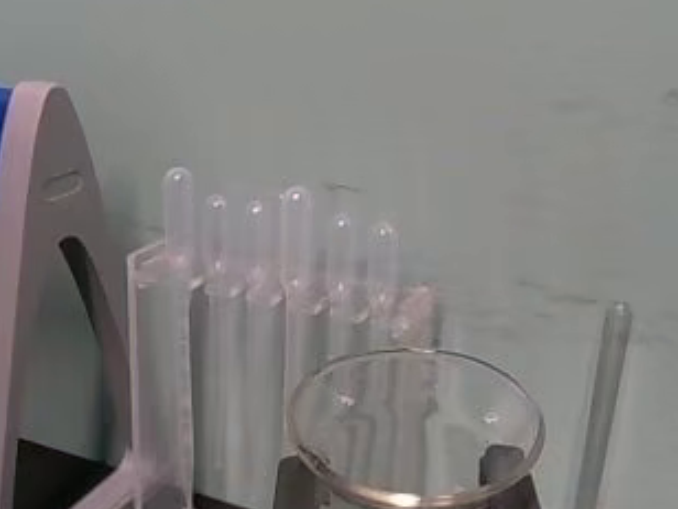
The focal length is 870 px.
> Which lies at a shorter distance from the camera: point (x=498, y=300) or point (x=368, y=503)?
Point (x=368, y=503), it seems.
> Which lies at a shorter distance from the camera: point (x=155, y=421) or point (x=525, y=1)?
Point (x=525, y=1), it seems.
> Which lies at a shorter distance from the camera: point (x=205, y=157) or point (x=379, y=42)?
Point (x=379, y=42), it seems.
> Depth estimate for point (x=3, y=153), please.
It's roughly 0.424m from the lens.
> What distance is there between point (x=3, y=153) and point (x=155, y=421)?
Straight line: 0.169m.
